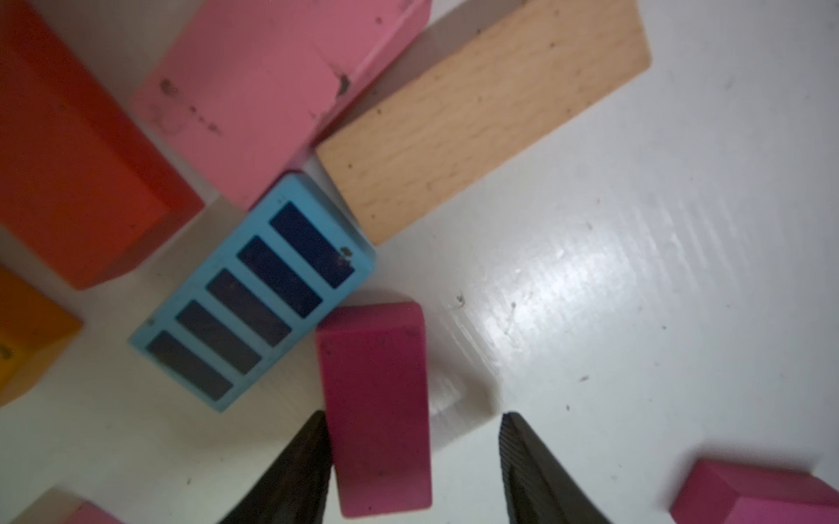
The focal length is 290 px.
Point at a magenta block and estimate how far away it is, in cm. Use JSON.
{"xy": [374, 398], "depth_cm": 7.8}
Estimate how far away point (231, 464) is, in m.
0.097
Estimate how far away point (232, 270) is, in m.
0.067
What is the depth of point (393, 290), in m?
0.086
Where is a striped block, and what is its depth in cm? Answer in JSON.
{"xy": [254, 290], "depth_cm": 6.9}
